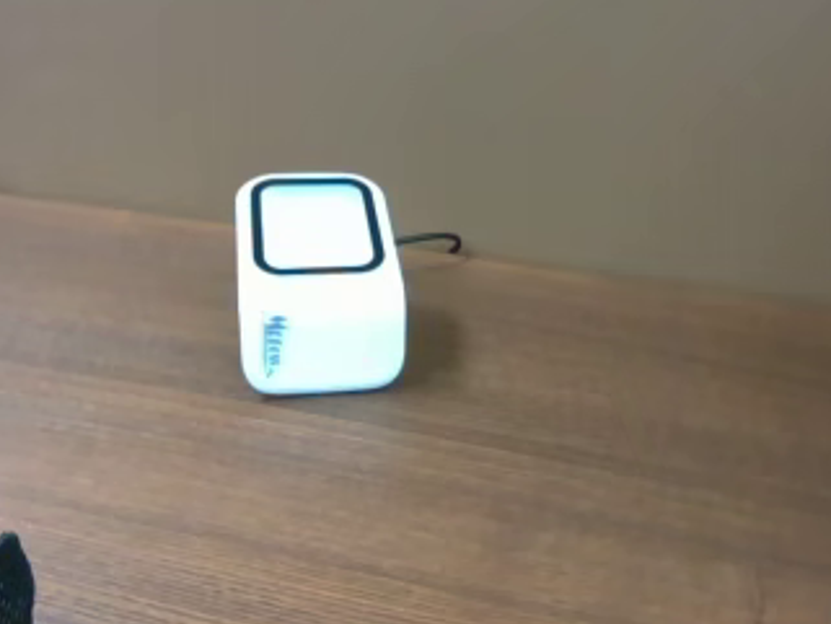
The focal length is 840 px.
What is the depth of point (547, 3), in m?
0.560
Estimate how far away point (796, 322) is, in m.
0.572
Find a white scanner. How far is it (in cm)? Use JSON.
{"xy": [322, 280], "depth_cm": 44.9}
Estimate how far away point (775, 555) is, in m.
0.368
